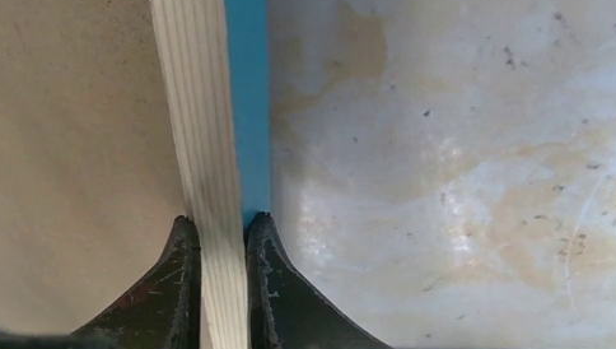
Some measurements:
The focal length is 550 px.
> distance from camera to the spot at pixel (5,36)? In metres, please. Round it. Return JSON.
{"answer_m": 0.14}
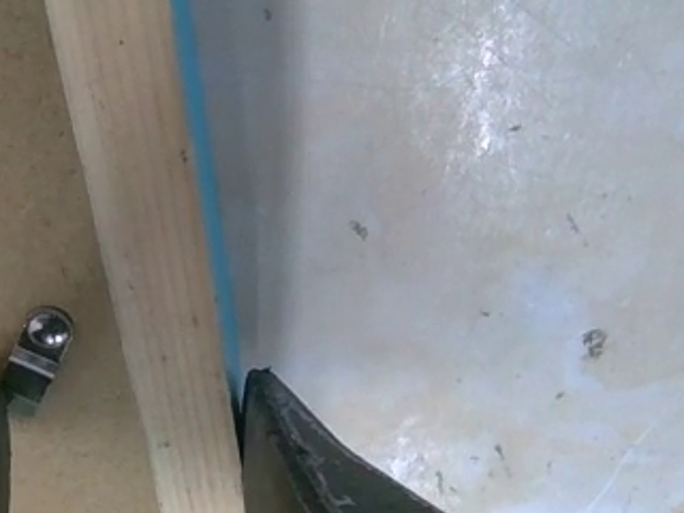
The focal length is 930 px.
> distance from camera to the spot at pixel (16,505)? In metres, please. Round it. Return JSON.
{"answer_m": 0.16}
